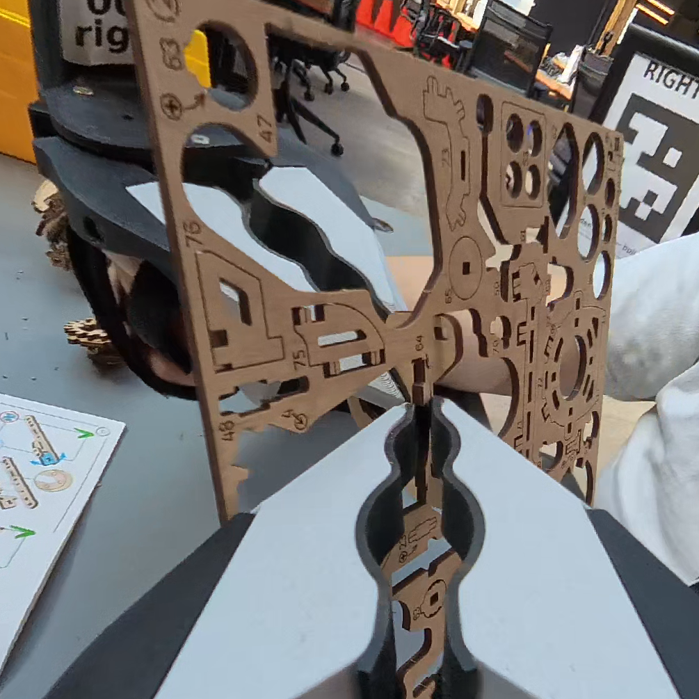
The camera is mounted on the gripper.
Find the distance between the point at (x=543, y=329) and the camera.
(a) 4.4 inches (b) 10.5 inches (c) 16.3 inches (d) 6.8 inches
(d)
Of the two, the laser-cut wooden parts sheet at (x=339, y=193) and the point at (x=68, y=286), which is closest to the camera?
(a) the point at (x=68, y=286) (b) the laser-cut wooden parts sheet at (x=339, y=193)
(b)
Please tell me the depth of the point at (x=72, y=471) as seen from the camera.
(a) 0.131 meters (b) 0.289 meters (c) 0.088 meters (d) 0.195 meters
(b)
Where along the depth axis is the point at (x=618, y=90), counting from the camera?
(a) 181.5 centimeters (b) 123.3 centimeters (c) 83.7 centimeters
(c)
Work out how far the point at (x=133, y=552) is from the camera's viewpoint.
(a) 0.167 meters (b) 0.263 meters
(b)
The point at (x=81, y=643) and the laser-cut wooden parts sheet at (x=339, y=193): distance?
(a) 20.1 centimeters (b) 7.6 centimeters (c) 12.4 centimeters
(a)
